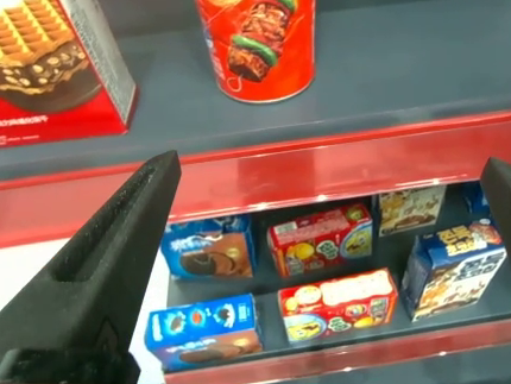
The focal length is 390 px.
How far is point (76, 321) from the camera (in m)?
0.071
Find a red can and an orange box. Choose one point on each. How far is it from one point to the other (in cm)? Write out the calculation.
Red can: at (256, 5), depth: about 20.4 cm
Orange box: at (332, 306), depth: about 48.8 cm
Gap in the image plane: about 25.1 cm
Depth gap = 48.8 - 20.4 = 28.4 cm
Total distance = sqrt(gap in the image plane^2 + depth gap^2) = sqrt(25.1^2 + 28.4^2) = 37.9 cm
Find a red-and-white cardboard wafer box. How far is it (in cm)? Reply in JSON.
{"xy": [26, 80], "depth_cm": 20.3}
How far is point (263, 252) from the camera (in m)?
0.633
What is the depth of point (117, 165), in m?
0.225
